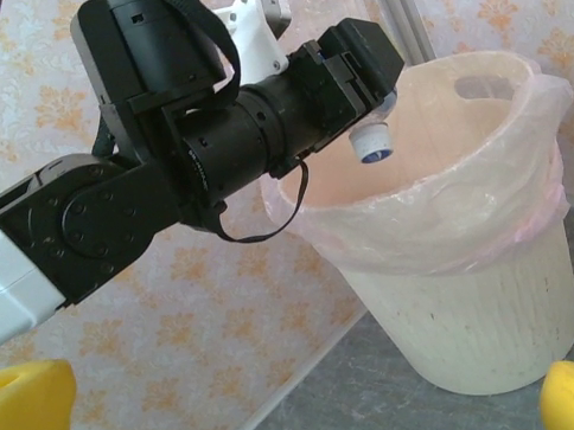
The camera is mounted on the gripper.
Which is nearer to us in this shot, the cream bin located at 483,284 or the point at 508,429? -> the cream bin located at 483,284
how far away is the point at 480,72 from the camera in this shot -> around 0.482 meters
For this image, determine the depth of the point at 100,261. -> around 0.241 meters
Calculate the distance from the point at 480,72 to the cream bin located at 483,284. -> around 0.232 meters
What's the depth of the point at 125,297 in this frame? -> around 0.596 meters
